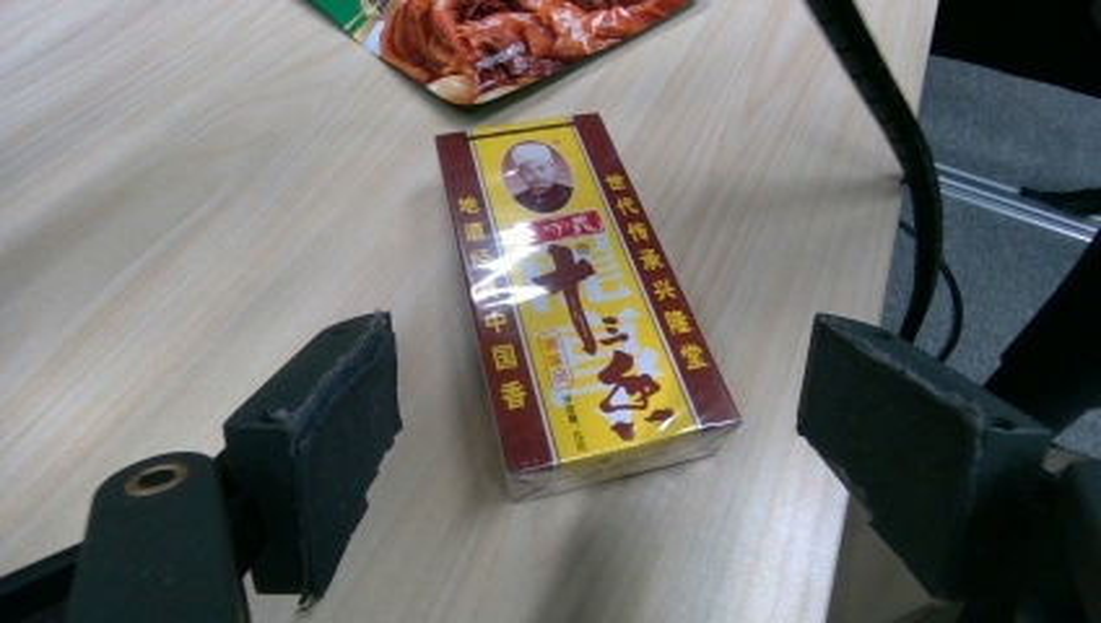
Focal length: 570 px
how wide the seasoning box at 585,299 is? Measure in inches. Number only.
2.2
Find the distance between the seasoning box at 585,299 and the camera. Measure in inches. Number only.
6.1
